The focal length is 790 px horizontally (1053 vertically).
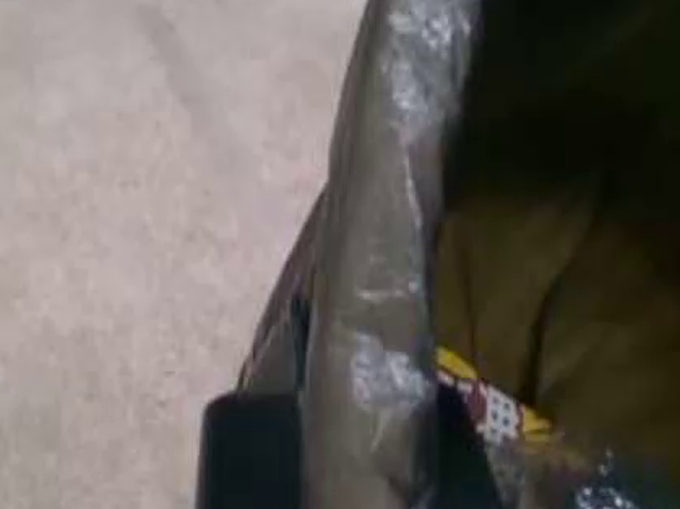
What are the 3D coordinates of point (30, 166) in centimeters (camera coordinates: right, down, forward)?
(-38.0, -8.3, 95.8)

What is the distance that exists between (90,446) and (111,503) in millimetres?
56

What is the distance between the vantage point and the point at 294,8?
133.7 cm

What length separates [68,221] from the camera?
89.6cm

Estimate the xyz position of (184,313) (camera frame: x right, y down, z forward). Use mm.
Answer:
(-162, 46, 822)

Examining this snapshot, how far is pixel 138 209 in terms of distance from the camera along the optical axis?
0.93 m

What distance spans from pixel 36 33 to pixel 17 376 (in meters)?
0.58

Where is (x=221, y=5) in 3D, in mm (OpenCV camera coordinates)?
(-194, -302, 1314)

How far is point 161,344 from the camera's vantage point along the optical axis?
0.79m

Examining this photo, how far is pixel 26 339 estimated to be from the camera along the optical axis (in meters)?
0.77

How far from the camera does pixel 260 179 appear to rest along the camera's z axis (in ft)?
3.29

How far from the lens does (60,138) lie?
1005 mm

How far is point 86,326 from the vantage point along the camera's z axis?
0.79m

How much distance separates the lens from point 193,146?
1.03 m
